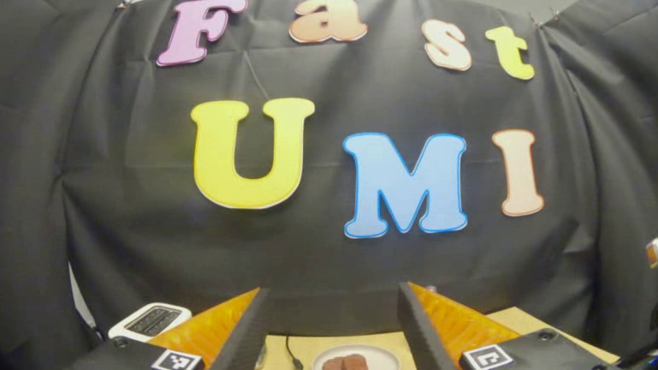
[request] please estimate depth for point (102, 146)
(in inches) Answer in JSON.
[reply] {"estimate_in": 25.7}
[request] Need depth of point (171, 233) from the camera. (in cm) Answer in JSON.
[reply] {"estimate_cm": 67.9}
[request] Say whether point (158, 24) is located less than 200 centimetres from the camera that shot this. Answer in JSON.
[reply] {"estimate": true}
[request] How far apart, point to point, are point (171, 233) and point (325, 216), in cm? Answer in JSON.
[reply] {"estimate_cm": 44.7}
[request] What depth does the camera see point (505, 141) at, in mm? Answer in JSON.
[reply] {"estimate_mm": 727}
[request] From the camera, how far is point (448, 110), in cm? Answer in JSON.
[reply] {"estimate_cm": 74.2}
